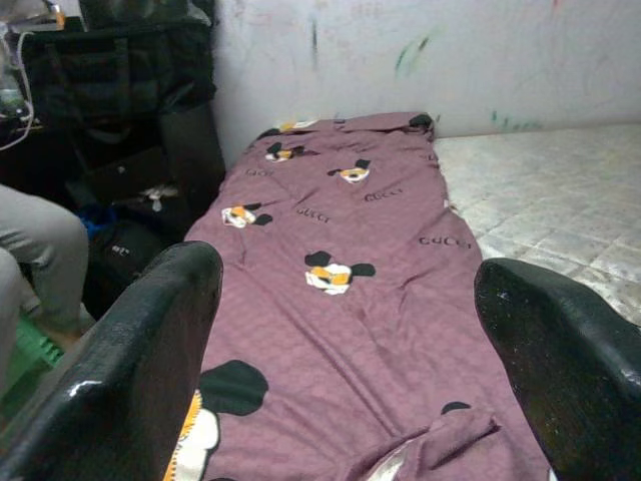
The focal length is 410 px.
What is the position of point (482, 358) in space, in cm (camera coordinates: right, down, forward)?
(19.7, 14.7, 50.7)

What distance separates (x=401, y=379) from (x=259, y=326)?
23.2 cm

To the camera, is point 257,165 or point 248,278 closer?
point 248,278

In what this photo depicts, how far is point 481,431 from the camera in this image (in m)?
0.368

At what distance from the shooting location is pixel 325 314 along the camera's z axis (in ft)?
2.071

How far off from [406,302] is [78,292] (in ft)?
2.734

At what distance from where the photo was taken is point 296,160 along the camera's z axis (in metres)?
1.201

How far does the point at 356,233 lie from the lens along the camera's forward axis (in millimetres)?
832

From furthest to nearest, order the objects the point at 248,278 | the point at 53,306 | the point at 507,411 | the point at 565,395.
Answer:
1. the point at 53,306
2. the point at 248,278
3. the point at 507,411
4. the point at 565,395

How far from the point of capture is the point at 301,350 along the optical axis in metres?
0.572

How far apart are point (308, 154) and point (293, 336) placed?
74.3cm

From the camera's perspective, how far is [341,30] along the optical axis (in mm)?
1255

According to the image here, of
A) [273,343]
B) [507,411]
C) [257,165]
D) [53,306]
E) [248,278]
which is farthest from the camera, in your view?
[257,165]

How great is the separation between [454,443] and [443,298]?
292mm

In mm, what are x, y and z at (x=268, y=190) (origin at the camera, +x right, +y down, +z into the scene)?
(-140, -126, 1056)

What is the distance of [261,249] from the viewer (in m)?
0.830

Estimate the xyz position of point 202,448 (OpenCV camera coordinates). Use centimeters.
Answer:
(-13.3, 23.1, 45.2)

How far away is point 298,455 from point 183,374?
404 mm

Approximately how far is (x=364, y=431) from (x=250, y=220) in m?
0.591

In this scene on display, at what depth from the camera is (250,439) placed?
0.455m

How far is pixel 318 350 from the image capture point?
56.7 cm

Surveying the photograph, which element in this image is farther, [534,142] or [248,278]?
[534,142]

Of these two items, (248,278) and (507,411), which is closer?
(507,411)
